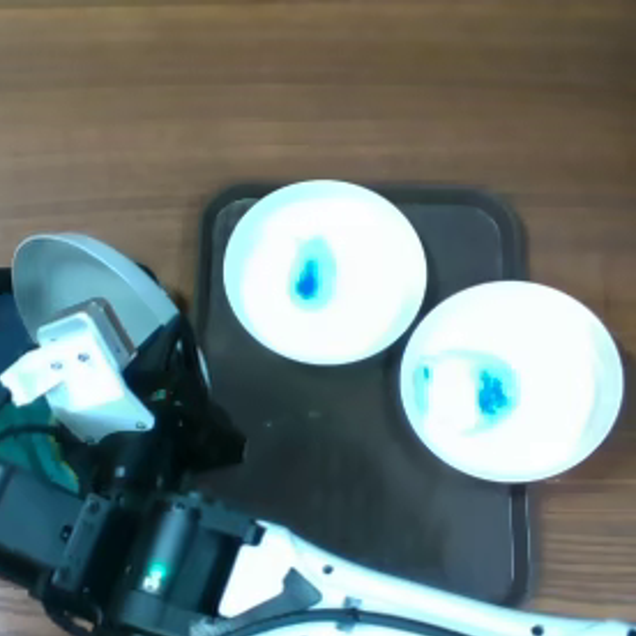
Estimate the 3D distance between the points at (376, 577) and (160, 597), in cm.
10.1
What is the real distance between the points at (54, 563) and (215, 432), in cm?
12.8
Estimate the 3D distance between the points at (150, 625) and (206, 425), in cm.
14.5
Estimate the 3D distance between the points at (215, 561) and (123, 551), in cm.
7.1
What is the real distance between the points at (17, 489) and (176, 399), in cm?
11.1
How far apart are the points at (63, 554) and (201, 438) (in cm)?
12.0
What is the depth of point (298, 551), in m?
0.480
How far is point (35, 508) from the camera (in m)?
0.519
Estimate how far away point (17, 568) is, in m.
0.537
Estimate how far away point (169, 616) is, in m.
0.483
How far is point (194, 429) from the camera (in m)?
0.601
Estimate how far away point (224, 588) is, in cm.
48.1
